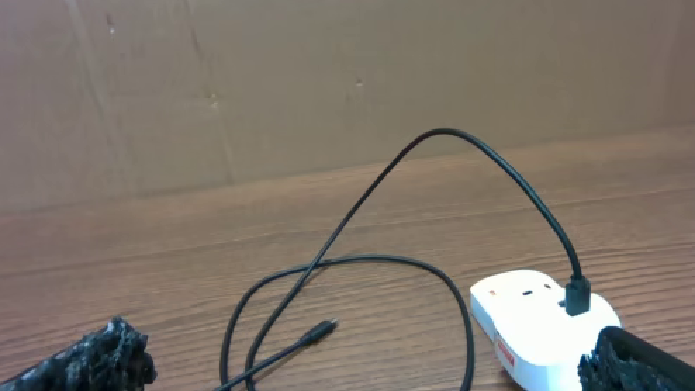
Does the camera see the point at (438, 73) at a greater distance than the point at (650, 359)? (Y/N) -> Y
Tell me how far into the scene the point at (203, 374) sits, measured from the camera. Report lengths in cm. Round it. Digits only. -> 34
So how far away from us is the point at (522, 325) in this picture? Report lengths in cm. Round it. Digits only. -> 27
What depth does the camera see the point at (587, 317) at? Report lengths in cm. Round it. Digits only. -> 25
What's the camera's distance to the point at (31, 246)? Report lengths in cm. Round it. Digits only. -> 57
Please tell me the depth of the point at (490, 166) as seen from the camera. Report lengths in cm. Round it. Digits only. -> 57
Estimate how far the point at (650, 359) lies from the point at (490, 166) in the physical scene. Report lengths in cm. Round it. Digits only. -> 51
